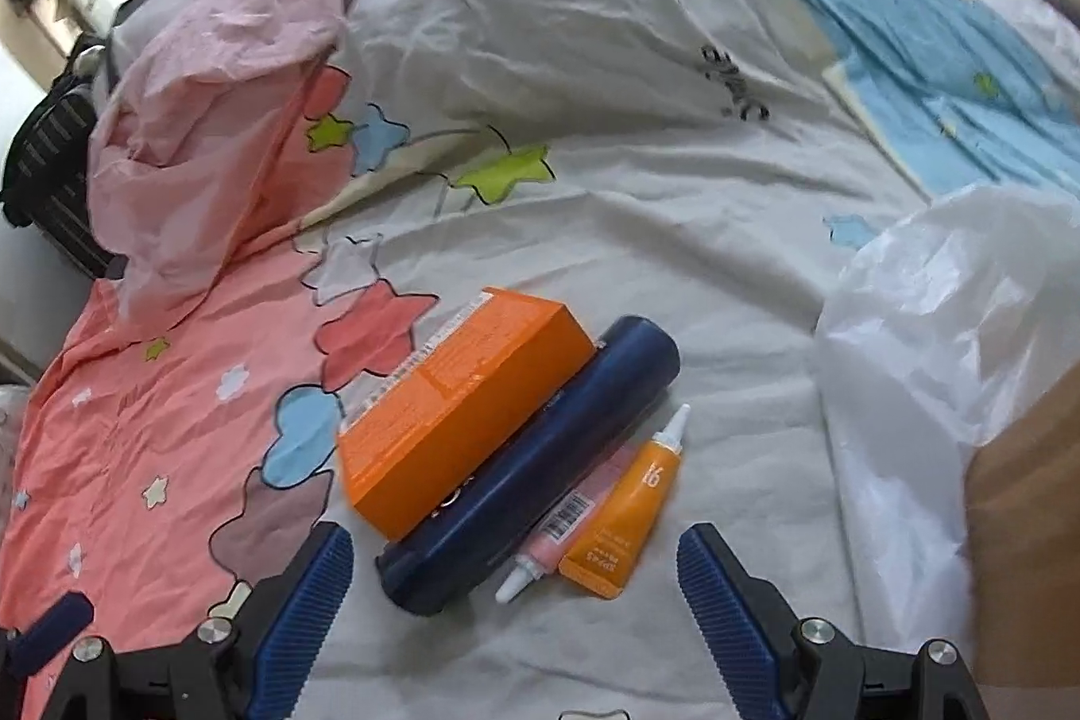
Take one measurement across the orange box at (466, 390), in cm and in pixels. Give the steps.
True size ≈ 9.7 cm
Edge pixels: (350, 503), (557, 302)
Apparent size = √((557 − 350)² + (503 − 302)²) = 289 px
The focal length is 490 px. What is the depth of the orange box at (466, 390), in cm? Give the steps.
Distance from the camera = focal length × true size ÷ apparent size = 490 × 9.7 ÷ 289 = 16.4 cm
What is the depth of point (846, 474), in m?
0.144
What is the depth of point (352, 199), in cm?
32.7
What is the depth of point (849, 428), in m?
0.146
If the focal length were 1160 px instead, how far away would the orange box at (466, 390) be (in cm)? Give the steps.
Distance from the camera = focal length × true size ÷ apparent size = 1160 × 9.7 ÷ 289 = 38.9 cm
